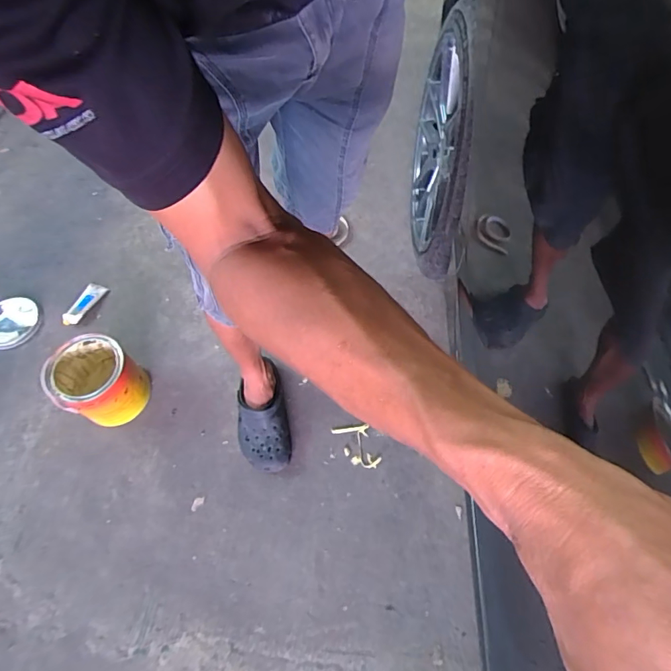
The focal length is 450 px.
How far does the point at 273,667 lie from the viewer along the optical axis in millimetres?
828

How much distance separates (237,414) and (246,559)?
0.300 meters

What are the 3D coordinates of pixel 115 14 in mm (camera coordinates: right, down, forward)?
(-93, -136, 190)

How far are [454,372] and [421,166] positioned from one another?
114.5 centimetres

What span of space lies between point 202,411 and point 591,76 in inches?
36.84

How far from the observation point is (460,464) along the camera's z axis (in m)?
0.192

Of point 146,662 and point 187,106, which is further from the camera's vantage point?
point 146,662

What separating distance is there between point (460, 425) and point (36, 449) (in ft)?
3.738

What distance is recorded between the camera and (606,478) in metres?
0.164

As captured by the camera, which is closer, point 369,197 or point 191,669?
point 191,669

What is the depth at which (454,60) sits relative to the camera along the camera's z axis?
89.6 centimetres

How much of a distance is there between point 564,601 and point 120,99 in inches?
10.79

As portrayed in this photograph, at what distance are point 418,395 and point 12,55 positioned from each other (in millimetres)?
228

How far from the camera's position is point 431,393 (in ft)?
0.680

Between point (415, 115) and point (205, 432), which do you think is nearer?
point (205, 432)

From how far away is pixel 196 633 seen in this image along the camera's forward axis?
853mm

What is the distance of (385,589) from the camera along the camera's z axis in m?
0.881

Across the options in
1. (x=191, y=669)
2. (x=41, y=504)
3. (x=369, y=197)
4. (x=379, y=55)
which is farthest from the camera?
(x=369, y=197)

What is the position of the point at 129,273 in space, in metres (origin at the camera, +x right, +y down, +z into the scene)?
(-0.586, -0.175, 1.276)

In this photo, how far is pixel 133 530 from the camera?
3.089ft

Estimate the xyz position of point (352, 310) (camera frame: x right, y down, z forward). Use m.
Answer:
(0.009, -0.014, 0.244)

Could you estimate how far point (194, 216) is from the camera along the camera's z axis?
0.829 ft

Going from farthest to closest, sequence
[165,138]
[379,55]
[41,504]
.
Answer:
[41,504] → [379,55] → [165,138]
